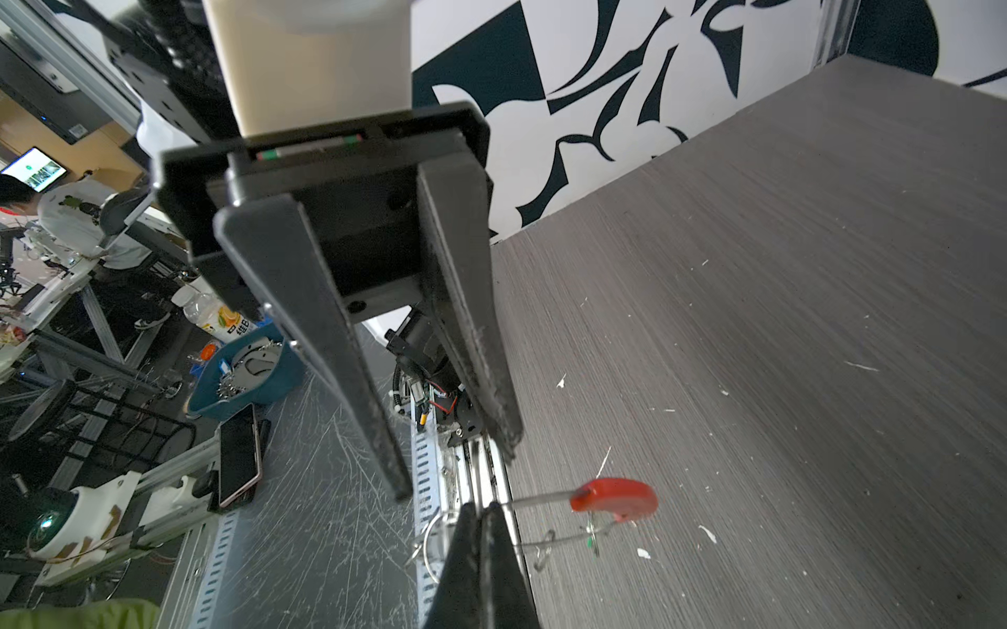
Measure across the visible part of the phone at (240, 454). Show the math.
Physical size ≈ 16.0 cm
Edges: (240, 496), (242, 409)
Size in the image = √((242 - 240)² + (496 - 409)²) = 87 px
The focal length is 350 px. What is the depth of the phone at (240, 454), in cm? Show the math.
Depth = focal length × physical size / size in the image = 350 × 16.0 / 87 = 64.4 cm
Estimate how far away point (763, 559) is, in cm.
29.6
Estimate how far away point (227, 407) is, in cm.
67.8
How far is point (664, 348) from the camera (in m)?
0.43
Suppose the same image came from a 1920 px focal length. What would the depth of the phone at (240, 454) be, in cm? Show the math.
Depth = focal length × physical size / size in the image = 1920 × 16.0 / 87 = 353.1 cm
